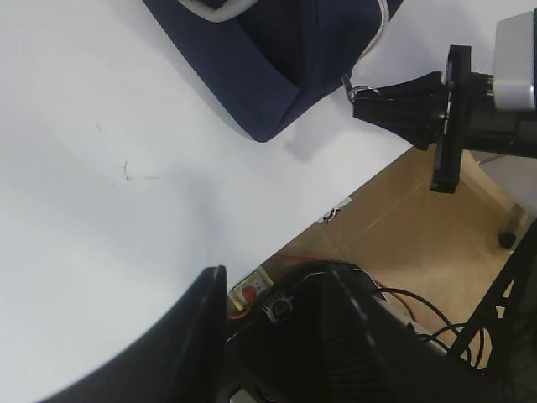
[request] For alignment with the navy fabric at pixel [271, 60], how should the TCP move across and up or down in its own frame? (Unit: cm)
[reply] Shift 0.2cm left and 4.9cm up.
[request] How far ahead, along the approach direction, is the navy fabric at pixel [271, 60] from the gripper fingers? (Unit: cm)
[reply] Close to 24.6cm.
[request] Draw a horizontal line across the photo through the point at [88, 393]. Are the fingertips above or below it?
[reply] The fingertips appear above the point at [88, 393] in the photo.
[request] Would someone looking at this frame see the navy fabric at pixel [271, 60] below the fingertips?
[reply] No.
